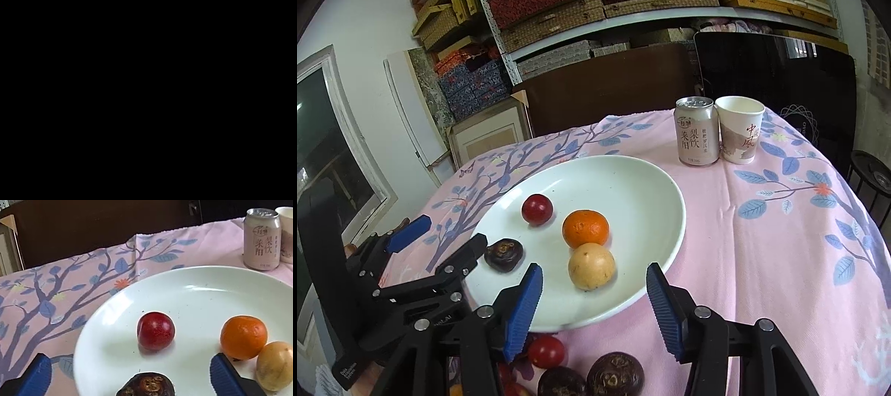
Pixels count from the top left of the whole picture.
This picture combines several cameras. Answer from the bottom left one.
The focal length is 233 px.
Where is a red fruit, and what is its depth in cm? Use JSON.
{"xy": [155, 331], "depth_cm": 22.2}
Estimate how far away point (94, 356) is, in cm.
22.5
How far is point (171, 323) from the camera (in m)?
0.230
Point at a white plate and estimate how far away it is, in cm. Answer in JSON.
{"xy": [210, 289], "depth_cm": 29.9}
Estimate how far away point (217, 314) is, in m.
0.267
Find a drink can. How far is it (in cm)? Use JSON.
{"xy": [261, 239], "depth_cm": 30.8}
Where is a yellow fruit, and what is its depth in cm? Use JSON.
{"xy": [276, 365], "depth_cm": 15.1}
